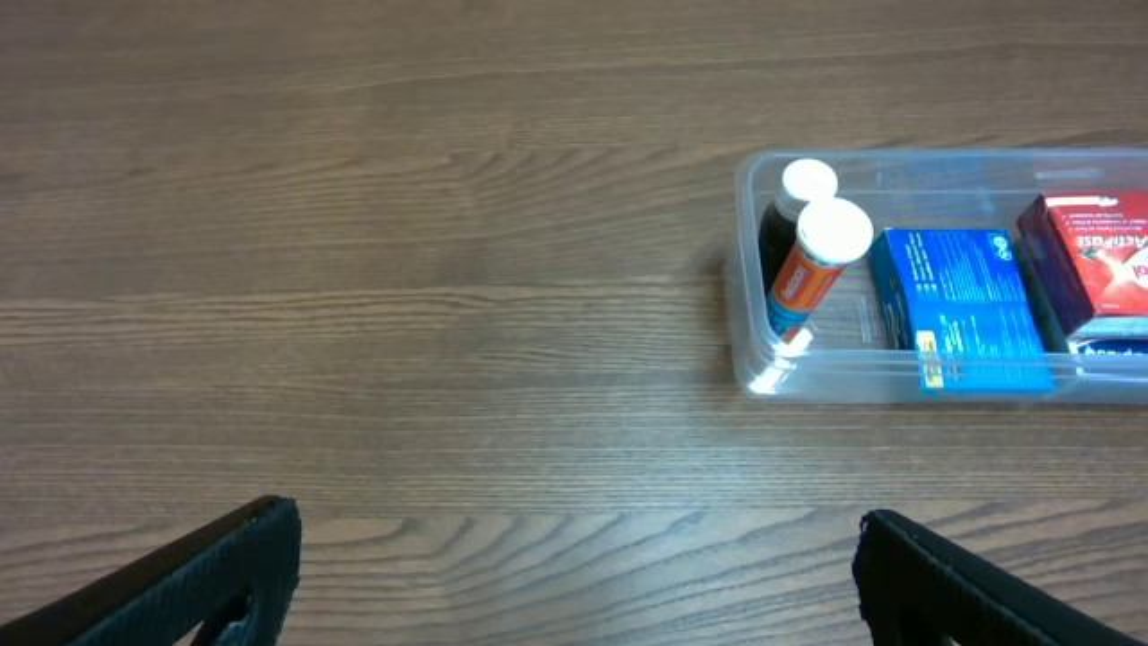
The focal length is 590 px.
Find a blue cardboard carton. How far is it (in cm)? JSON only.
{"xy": [946, 271], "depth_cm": 37.7}
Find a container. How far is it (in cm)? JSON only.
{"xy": [922, 189], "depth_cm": 35.9}
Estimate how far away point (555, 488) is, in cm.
36.5
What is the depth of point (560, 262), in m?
0.43
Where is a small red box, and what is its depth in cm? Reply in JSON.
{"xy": [1082, 226], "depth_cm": 34.5}
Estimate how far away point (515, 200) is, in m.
0.46
